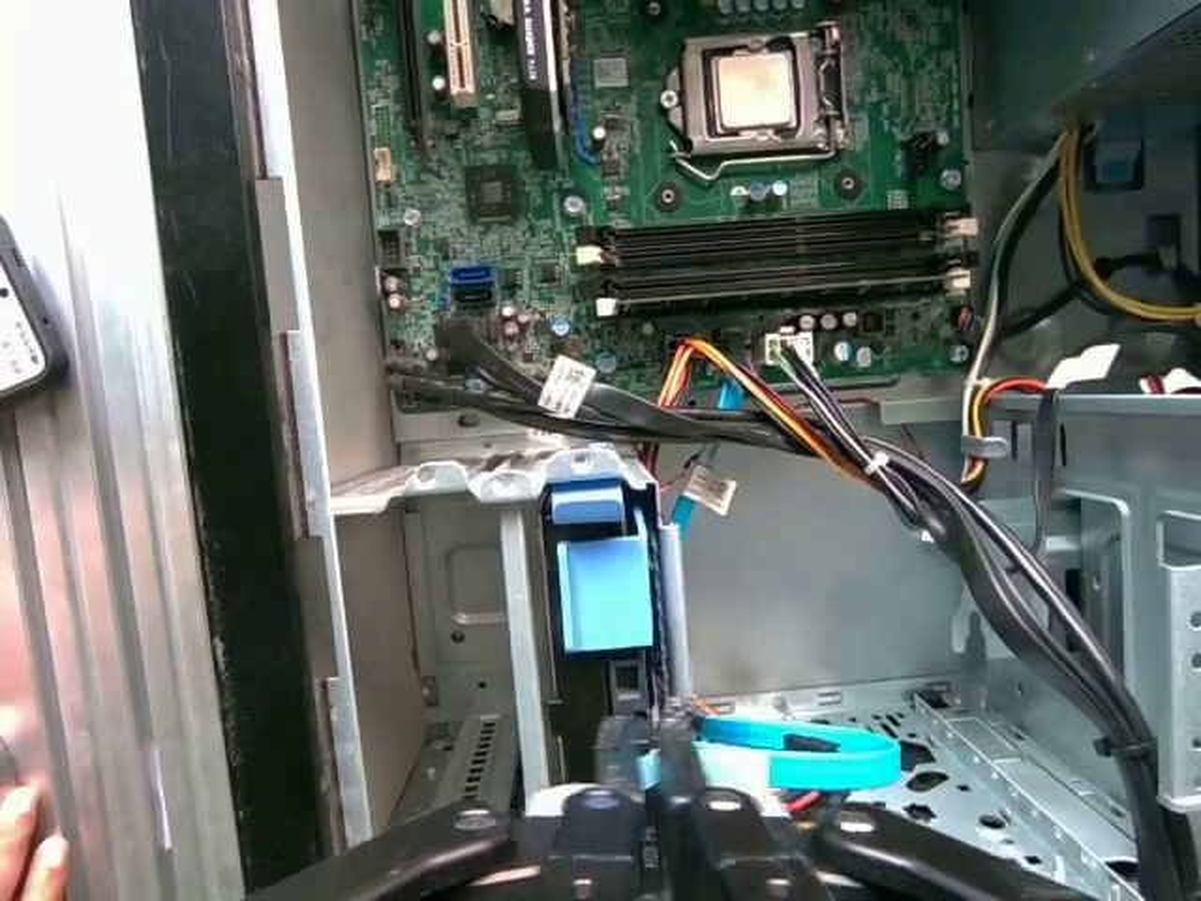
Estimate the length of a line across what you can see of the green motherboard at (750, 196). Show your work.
Real size ≈ 24.4 cm
Opposite edges: (374, 196), (965, 196)
Size in the image = 965 - 374 = 591 px
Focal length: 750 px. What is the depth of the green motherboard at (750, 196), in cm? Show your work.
Depth = focal length * real size / size in the image = 750 * 24.4 / 591 = 31.0 cm
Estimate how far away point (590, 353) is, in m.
0.31
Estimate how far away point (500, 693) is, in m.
0.33
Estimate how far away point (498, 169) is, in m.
0.30
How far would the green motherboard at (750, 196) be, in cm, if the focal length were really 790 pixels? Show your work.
Depth = focal length * real size / size in the image = 790 * 24.4 / 591 = 32.6 cm
